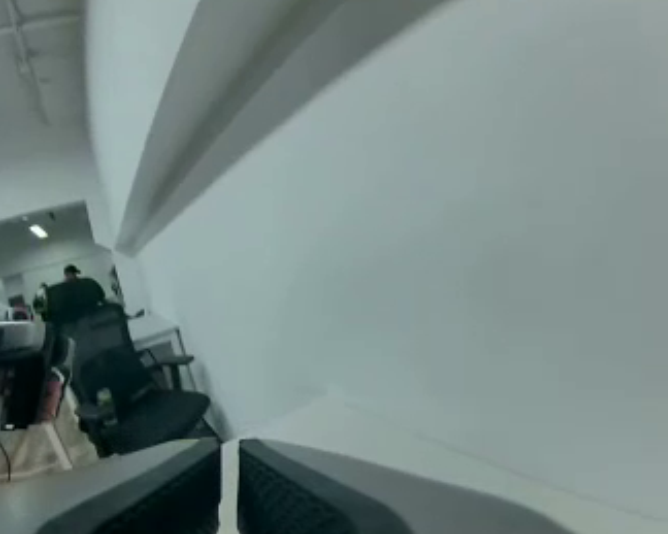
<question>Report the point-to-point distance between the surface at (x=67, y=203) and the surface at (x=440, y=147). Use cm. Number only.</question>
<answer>344.0</answer>
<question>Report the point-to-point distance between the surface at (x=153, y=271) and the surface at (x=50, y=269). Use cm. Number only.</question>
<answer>282.2</answer>
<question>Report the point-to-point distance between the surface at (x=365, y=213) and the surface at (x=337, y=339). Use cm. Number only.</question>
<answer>24.6</answer>
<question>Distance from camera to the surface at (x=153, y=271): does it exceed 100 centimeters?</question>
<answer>Yes.</answer>
